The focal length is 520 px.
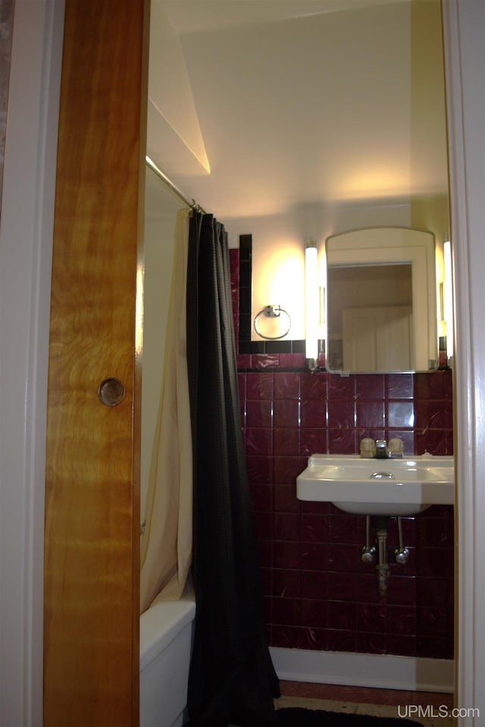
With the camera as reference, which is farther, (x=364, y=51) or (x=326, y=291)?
(x=326, y=291)

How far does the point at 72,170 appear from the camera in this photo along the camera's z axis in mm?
989

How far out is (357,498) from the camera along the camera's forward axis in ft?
5.78

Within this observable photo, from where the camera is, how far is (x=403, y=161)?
2.14 meters

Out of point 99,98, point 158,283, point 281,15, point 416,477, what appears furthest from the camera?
point 158,283

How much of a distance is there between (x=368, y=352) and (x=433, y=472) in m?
0.55

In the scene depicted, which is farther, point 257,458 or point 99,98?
point 257,458

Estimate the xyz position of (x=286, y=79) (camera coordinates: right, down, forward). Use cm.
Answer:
(16, -105, 193)

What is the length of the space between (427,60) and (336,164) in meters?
0.49

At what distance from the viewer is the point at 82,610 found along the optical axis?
93 centimetres

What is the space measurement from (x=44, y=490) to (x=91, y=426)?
144mm

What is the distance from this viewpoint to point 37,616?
92 centimetres

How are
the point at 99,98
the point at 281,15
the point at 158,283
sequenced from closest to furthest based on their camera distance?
1. the point at 99,98
2. the point at 281,15
3. the point at 158,283

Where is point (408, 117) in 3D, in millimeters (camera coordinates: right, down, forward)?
(639, -947, 2016)

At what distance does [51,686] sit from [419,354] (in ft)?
5.84

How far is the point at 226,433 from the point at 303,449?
42 centimetres

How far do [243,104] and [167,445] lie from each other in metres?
1.34

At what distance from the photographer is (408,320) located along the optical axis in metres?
2.24

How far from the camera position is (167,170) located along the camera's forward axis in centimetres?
224

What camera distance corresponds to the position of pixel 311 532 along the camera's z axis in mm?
2252

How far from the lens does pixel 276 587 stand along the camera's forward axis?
2.27 metres

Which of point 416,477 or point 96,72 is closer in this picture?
point 96,72

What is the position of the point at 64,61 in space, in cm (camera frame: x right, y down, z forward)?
(-34, -58, 101)
